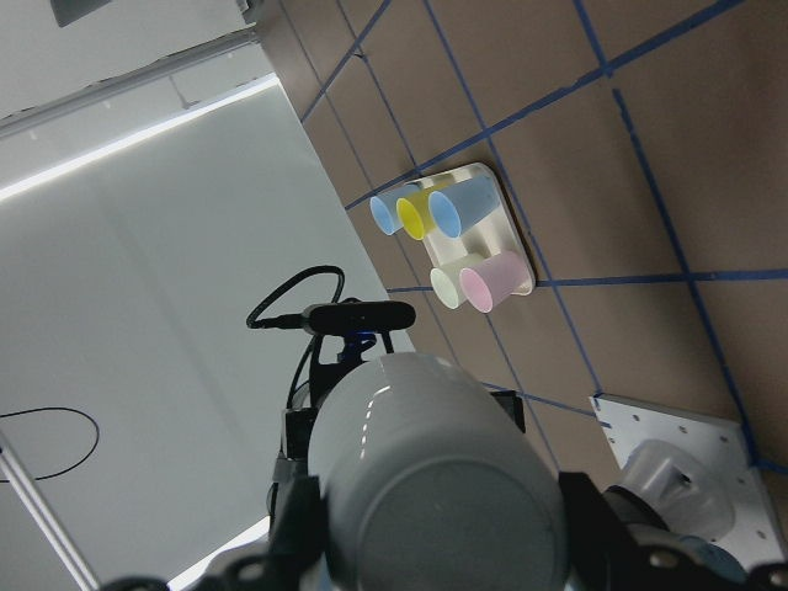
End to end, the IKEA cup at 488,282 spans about 10 centimetres.
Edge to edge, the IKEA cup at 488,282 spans 6 centimetres.
